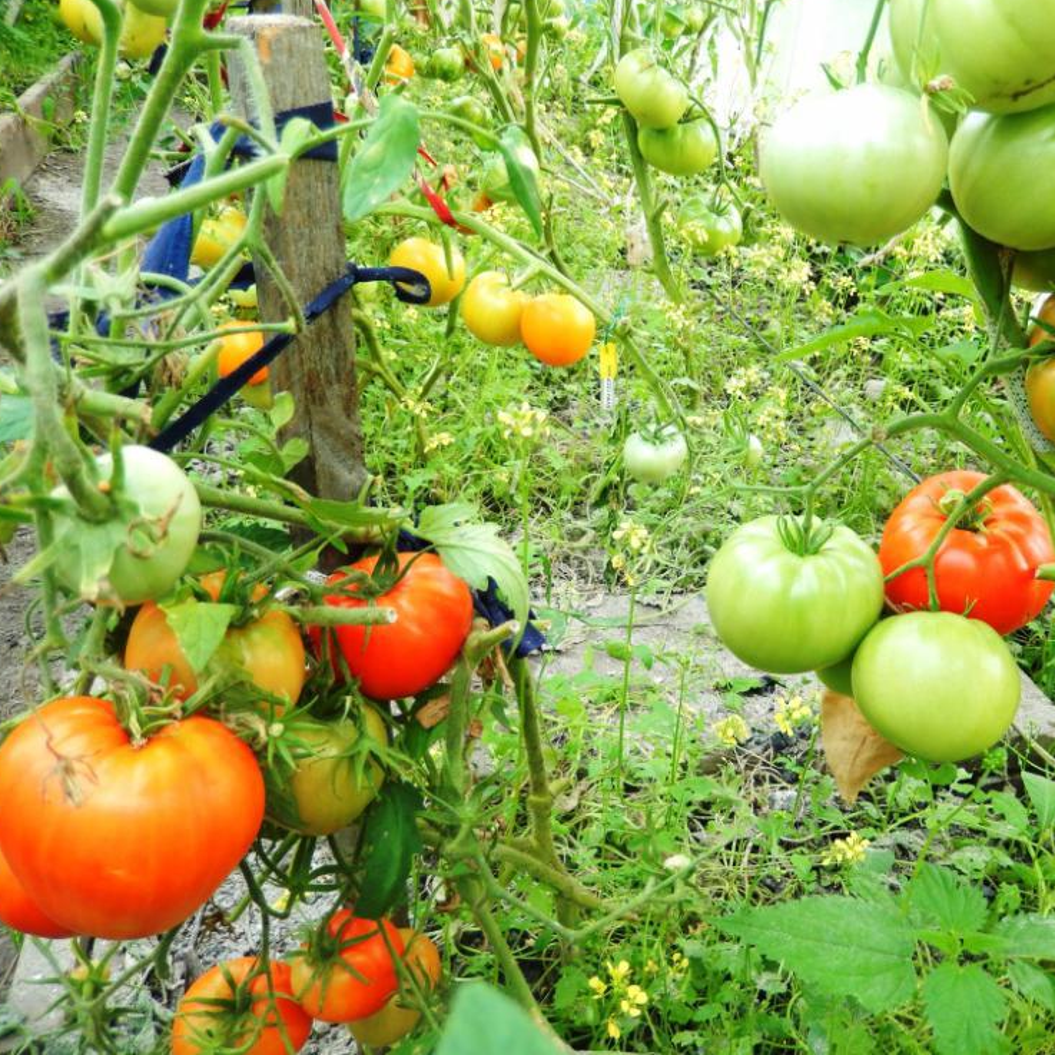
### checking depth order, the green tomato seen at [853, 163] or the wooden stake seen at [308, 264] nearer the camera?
the green tomato

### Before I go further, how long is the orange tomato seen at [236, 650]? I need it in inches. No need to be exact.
3 inches

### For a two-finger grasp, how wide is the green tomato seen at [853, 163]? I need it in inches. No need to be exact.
3 inches

